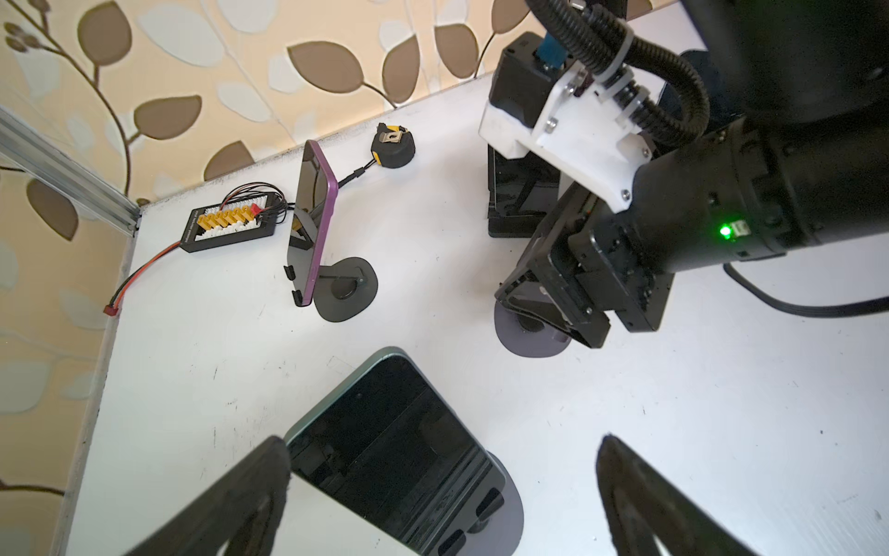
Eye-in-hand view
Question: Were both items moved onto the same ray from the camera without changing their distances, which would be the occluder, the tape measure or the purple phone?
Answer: the purple phone

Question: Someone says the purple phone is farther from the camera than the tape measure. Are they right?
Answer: no

